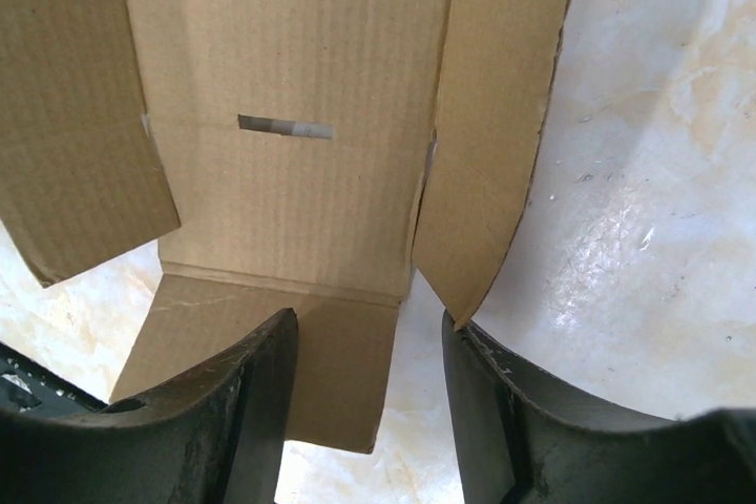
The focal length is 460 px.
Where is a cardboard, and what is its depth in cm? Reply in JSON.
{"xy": [298, 91], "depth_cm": 14.3}
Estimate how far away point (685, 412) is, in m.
0.145
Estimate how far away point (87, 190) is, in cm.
13.4
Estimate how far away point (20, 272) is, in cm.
19.9
